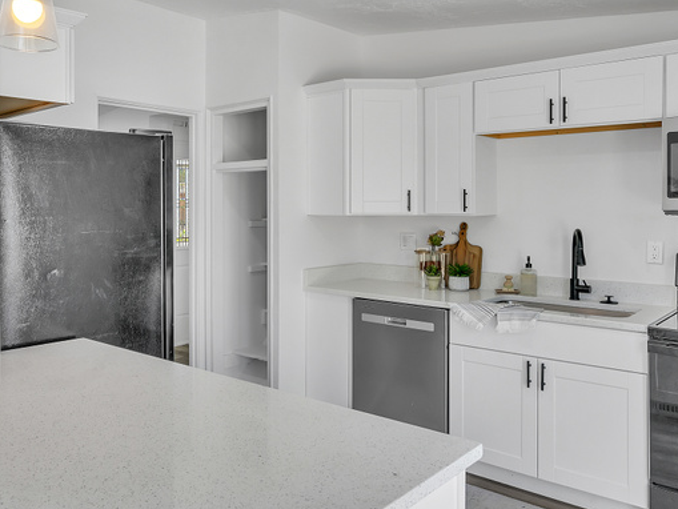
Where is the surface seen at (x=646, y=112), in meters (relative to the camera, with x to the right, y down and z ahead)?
(1.33, -0.63, 3.09)

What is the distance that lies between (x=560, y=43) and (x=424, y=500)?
9.79 ft

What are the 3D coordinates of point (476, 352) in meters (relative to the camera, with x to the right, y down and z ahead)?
(0.64, 0.46, 3.33)

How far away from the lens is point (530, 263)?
148 inches

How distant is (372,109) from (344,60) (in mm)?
584

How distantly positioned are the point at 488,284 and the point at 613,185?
0.83 m

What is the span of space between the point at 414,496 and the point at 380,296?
7.85 ft

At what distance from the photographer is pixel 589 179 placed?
11.7 ft

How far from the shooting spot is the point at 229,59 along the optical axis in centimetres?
374

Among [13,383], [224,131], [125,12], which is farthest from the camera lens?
[224,131]

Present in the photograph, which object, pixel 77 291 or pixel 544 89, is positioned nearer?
pixel 77 291

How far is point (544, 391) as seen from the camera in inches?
124

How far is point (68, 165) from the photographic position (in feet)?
8.42

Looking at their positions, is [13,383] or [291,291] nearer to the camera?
[13,383]

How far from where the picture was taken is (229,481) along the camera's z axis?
1.17 meters

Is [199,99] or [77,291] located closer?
[77,291]

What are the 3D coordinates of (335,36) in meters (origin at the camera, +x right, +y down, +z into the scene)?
(-0.03, -1.31, 4.01)

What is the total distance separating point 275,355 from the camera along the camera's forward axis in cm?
378

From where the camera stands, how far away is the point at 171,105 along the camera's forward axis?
3.64 meters

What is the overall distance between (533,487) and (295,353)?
1353 mm

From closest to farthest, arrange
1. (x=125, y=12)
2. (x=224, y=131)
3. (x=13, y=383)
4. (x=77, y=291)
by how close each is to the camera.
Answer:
1. (x=13, y=383)
2. (x=77, y=291)
3. (x=125, y=12)
4. (x=224, y=131)

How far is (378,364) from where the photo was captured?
143 inches

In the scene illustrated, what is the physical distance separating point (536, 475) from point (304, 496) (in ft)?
7.79
